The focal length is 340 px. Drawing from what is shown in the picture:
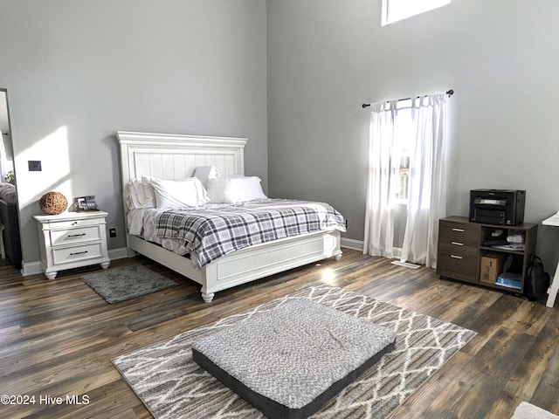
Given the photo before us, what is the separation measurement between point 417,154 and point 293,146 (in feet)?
6.72

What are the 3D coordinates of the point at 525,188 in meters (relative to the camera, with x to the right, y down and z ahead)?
(2.33, -0.19, 3.21)

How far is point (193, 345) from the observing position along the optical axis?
84.4 inches

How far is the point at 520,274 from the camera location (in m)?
3.18

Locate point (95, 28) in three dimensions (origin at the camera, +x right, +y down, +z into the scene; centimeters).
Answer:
(-211, -208, 389)

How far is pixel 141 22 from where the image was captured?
166 inches

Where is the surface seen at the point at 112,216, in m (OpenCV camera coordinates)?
(-2.09, 0.09, 4.23)

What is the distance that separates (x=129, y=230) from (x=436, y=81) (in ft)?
12.9

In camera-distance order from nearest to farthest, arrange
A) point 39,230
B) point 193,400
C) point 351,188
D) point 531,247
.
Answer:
point 193,400 → point 531,247 → point 39,230 → point 351,188

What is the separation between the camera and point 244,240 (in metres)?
3.10

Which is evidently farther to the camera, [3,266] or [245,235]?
[3,266]

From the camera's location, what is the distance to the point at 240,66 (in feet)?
17.3

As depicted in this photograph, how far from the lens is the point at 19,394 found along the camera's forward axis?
177 centimetres

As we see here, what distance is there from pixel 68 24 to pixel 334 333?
13.7ft

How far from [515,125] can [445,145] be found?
2.12ft

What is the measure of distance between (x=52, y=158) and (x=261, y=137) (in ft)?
9.86

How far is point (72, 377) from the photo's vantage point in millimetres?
1899

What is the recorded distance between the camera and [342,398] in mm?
1720

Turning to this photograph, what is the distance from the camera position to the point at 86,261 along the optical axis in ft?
12.1

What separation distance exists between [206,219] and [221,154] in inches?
90.8

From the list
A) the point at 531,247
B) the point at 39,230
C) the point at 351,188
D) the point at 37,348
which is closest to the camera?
the point at 37,348

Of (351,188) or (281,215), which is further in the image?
(351,188)

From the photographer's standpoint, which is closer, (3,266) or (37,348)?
(37,348)
